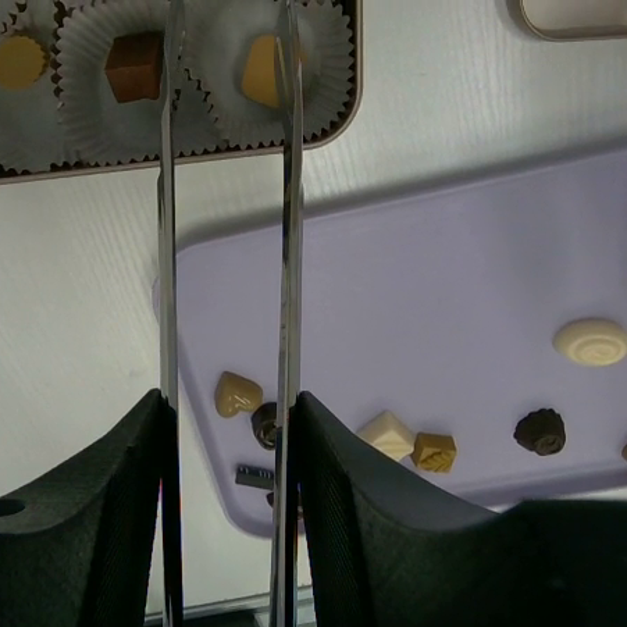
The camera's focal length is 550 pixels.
After going 7 centimetres forward, am I still short of the white paper cup at <223, 27>? -> yes
How far ahead of the fingertips is the lilac tray at <440, 292>, measured along the gripper's pointing direction? -> roughly 12.7 centimetres
Current distance from fingertips to the dark brown chocolate at <134, 68>? -> roughly 15.0 centimetres
How far should the hand move laterally to line up with the lilac tray at <440, 292>? -> right: 11.3 centimetres
